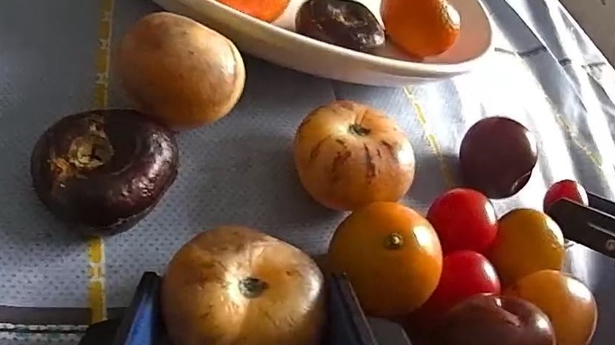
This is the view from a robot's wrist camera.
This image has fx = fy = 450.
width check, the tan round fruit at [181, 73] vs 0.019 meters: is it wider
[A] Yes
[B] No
A

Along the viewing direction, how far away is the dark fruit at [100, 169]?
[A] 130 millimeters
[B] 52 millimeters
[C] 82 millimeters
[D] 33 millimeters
A

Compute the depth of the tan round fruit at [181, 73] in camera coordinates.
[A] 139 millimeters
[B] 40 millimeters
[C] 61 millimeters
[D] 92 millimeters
A

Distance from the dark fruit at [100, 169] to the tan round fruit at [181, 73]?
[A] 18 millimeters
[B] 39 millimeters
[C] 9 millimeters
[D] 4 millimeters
B

